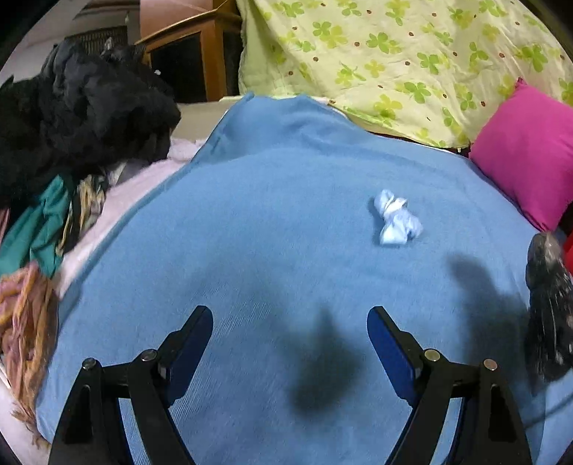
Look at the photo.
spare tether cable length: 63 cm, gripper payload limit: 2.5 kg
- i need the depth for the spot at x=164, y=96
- 453 millimeters
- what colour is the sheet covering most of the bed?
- Blue
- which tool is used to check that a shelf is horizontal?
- A spirit level
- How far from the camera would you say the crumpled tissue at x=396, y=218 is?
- 215 millimeters
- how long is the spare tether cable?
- 63 cm
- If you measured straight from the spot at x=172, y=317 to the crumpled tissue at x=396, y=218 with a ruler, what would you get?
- 232 millimeters
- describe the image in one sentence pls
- A black two-fingered gripper is over a blue-covered bed with a small crumpled light-blue item on it, a magenta pillow to the right and piled fabrics to the left.
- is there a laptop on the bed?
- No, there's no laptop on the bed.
